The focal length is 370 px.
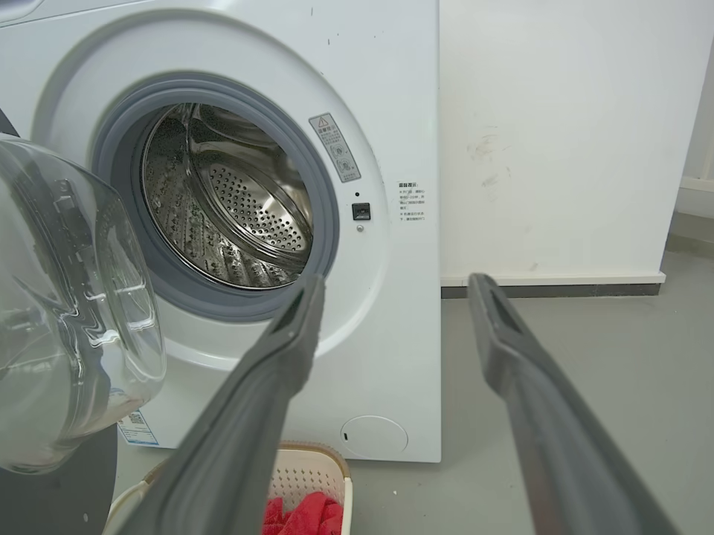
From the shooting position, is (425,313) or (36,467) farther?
(425,313)

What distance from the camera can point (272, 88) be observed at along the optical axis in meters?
0.426

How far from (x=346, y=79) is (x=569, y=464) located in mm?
408

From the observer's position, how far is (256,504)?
2.67 inches

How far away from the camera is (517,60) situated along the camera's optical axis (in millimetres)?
854

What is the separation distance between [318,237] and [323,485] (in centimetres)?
38.5

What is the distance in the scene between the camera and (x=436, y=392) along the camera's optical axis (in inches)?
22.32

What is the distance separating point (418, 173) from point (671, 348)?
2.915 ft

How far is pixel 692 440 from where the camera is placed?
0.626 m

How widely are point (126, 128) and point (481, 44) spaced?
2.576ft

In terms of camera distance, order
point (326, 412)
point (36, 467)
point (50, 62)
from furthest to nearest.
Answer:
point (326, 412) → point (50, 62) → point (36, 467)

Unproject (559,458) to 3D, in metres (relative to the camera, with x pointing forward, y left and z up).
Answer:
(0.060, -0.035, -0.033)

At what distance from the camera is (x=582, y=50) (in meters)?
0.819

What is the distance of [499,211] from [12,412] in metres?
1.023

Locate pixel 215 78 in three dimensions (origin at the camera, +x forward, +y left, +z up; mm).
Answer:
(434, 163, 217)

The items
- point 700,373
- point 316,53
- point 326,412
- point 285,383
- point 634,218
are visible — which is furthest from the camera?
point 634,218

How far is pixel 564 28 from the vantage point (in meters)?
0.807

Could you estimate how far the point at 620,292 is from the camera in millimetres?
1056

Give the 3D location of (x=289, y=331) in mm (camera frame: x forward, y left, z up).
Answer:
(92, 17, -16)

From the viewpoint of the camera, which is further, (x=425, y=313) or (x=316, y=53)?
(x=425, y=313)

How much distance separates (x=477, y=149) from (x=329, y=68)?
67.8 cm

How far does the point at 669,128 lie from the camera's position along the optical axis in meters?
0.851

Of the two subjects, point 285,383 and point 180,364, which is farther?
point 180,364
